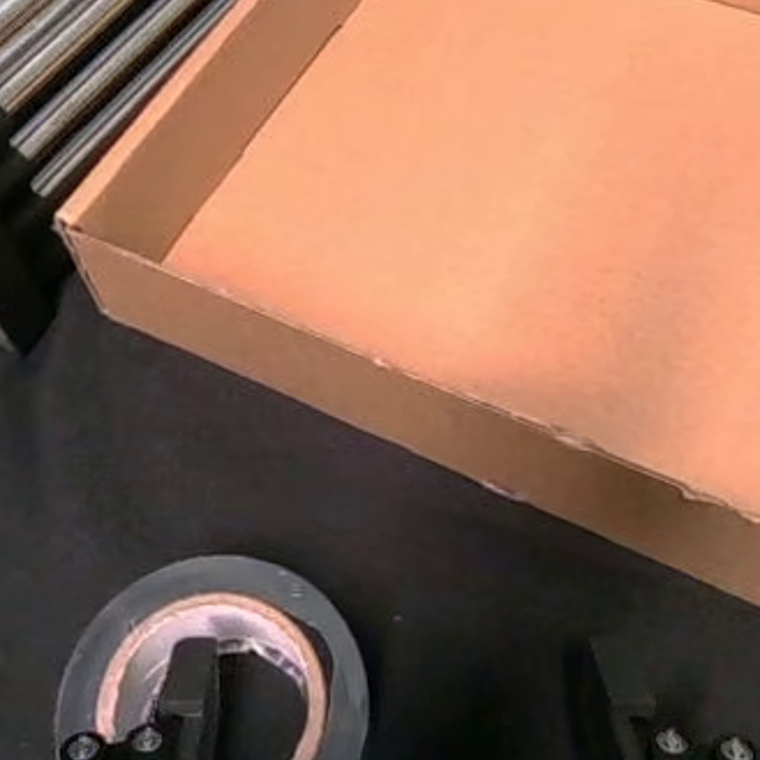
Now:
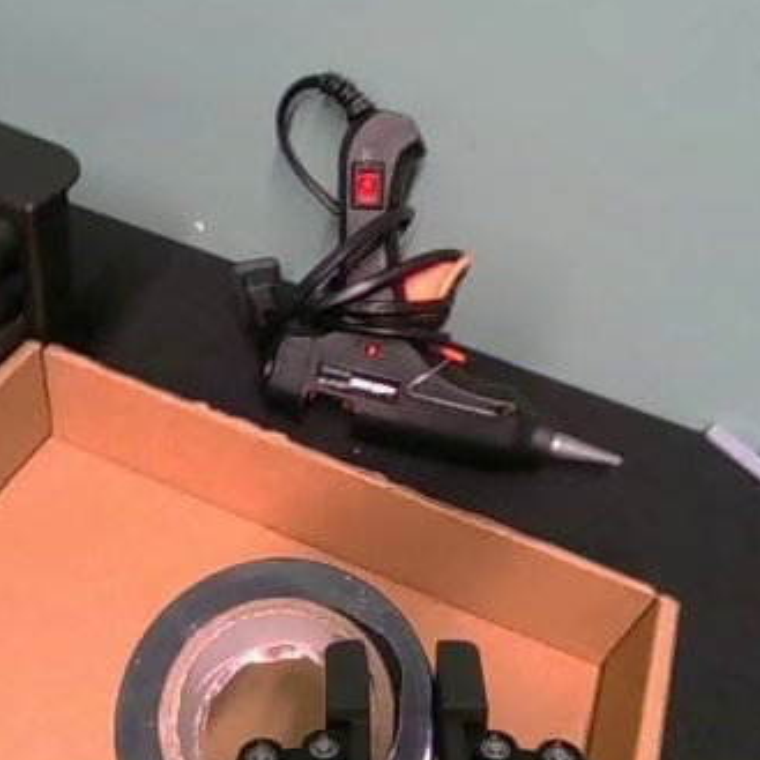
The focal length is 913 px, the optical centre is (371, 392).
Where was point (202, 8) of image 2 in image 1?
out of view
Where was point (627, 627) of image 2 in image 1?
out of view
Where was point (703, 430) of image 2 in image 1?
out of view
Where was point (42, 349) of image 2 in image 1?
out of view
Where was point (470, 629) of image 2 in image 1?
out of view
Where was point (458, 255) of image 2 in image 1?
out of view
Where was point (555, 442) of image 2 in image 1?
out of view
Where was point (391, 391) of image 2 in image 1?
out of view
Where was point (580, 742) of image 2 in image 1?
out of view
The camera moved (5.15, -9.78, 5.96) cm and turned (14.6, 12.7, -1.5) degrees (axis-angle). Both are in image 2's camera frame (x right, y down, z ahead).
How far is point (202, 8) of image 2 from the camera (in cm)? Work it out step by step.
Match in image 1: out of view, so can't triangulate
Estimated depth ~ 31.3 cm
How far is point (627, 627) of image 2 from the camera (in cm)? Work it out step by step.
Match in image 1: out of view, so can't triangulate
Estimated depth ~ 25.5 cm
